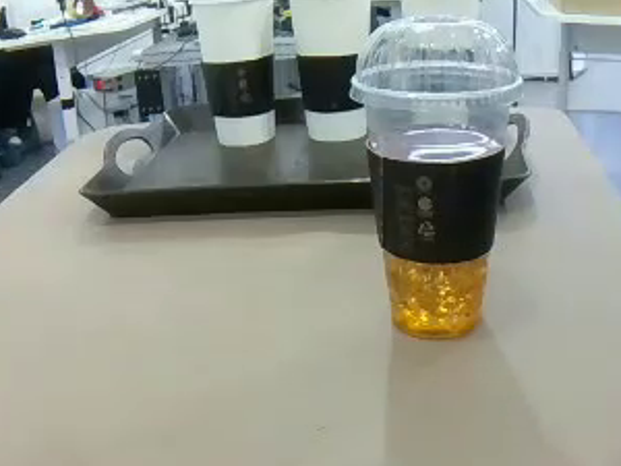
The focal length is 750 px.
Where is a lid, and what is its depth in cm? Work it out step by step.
Location: (423, 63)
Edge pixels: (359, 63), (516, 63)
Apparent size = 516 - 359 = 157 px
Real size ≈ 8.0 cm
Distance from the camera = focal length × real size / apparent size = 750 × 8.0 / 157 = 38.2 cm
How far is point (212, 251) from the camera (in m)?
0.553
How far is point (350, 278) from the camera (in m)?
0.507
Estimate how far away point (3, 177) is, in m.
3.166
